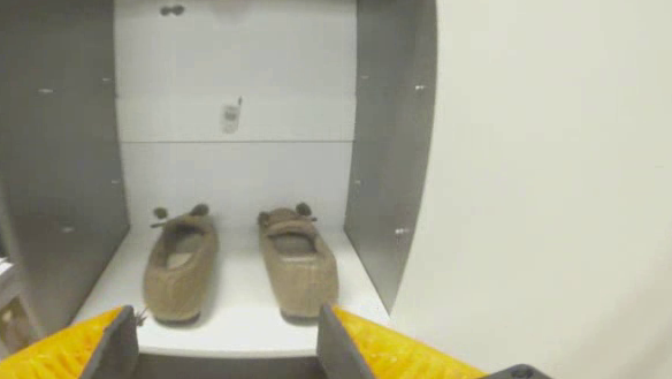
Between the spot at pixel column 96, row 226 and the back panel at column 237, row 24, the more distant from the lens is the back panel at column 237, row 24.
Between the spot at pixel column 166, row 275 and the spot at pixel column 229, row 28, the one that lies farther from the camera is the spot at pixel column 229, row 28.
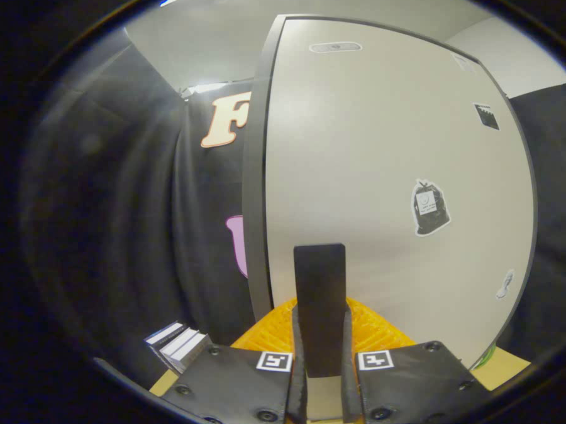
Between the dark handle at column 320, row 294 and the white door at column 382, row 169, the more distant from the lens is the white door.
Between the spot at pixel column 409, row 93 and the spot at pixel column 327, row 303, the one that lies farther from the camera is the spot at pixel column 409, row 93.
